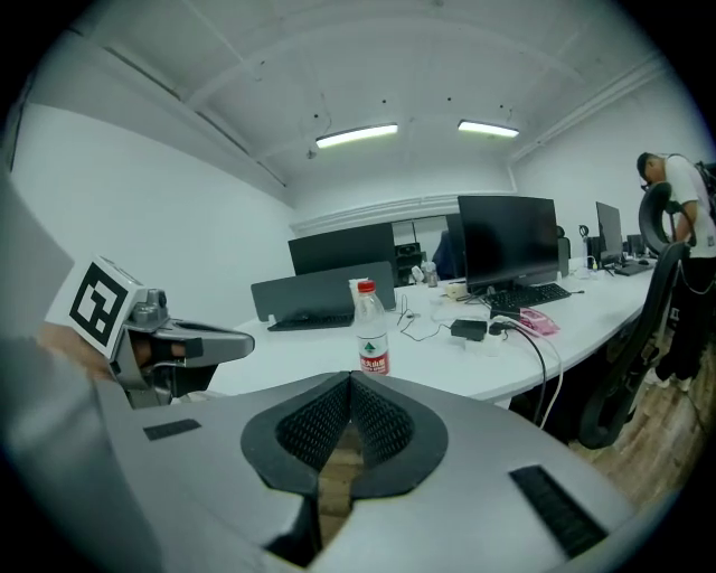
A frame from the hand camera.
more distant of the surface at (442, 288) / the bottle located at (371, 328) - The surface at (442, 288)
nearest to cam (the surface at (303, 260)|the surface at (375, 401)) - The surface at (375, 401)
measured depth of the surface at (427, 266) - 47.1 inches
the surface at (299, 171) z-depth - 122.1 inches
